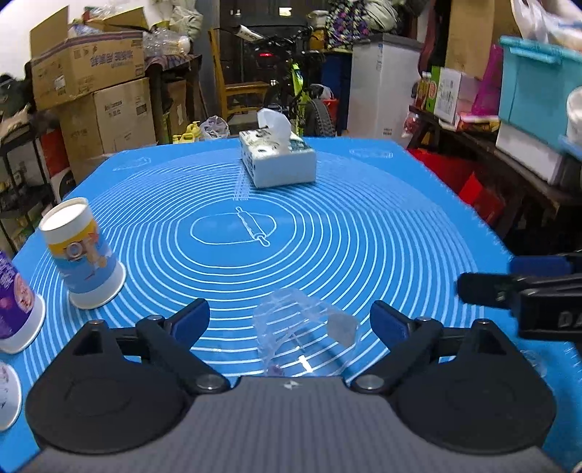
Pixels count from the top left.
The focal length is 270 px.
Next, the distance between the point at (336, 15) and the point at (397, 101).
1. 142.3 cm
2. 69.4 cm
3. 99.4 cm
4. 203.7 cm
3.
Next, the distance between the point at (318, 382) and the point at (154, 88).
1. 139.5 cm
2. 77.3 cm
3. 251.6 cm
1.
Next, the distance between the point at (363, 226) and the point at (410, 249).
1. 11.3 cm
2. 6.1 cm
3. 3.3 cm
2.
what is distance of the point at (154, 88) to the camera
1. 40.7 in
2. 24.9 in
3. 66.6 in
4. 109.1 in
1.
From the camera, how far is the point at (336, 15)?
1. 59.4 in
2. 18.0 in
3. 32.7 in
1.
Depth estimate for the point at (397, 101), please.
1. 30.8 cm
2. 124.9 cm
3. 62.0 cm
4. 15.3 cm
2.
